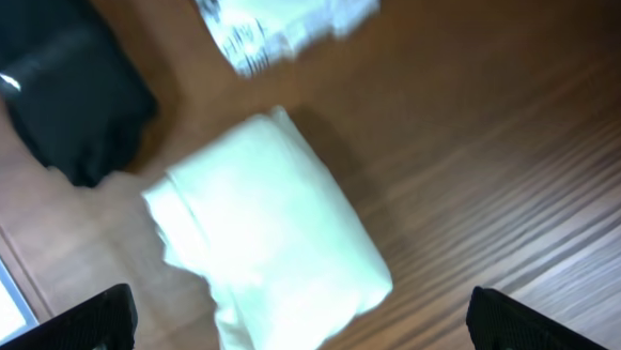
> camera to pixel column 98, row 73 distance pls
No need to be exact.
301 mm
> camera to pixel column 475, row 62 distance pls
No need to be exact.
330 mm
> camera to pixel column 303, row 10 distance pls
No need to be exact.
316 mm
> camera to pixel column 539, row 158 distance pls
No need to be exact.
327 mm
